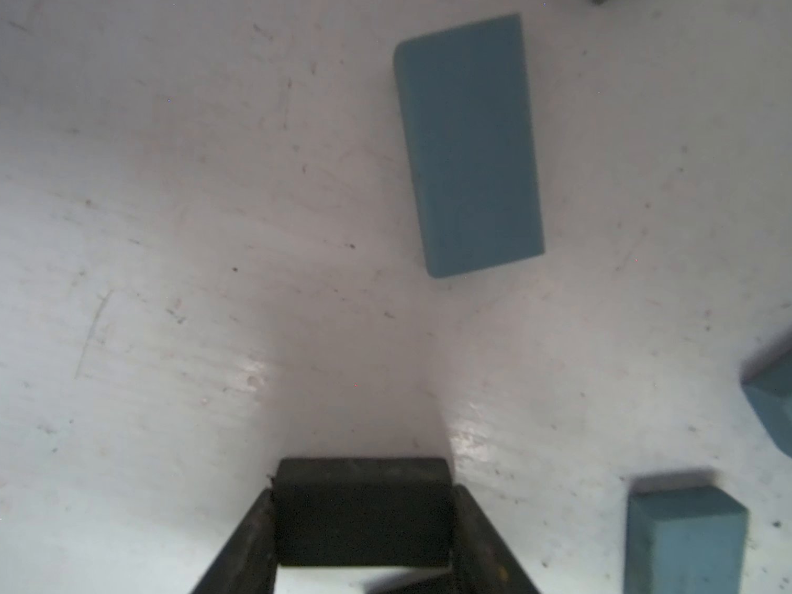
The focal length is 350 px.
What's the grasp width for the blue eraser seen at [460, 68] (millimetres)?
25 mm
